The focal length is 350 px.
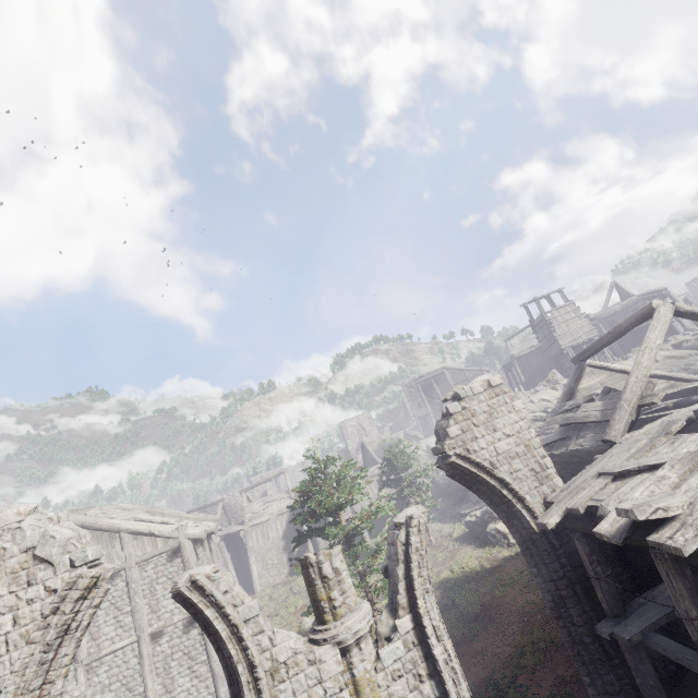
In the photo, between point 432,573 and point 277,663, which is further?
point 432,573

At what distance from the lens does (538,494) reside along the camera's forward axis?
976cm

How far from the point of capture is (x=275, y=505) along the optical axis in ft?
110

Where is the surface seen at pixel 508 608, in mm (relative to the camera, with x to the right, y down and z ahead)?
(6470, 10489, 14133)

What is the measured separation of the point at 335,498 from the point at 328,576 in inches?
338

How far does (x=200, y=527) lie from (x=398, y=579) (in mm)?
14498

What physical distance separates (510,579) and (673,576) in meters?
12.4

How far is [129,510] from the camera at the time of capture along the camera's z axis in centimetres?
2059

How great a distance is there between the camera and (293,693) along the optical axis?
6562 millimetres

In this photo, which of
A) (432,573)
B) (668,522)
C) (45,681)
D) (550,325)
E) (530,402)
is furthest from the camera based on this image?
(550,325)

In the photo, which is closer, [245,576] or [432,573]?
[432,573]

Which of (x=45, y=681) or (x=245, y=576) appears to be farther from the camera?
(x=245, y=576)

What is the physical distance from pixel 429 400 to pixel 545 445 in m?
42.4

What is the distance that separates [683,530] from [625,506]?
648 mm

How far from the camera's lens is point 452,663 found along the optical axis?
24.1 ft

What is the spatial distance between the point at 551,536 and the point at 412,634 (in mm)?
4401

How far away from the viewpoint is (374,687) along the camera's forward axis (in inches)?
273

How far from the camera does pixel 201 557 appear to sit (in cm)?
1770

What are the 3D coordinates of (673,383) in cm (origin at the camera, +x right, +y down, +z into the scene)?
(1394, 148, 1499)

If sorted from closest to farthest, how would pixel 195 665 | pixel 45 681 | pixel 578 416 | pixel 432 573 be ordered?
1. pixel 45 681
2. pixel 578 416
3. pixel 195 665
4. pixel 432 573

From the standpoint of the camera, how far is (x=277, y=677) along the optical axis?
6.60 metres

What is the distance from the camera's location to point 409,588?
7852mm

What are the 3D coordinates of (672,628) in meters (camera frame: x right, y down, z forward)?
(8.35, 7.23, 9.02)
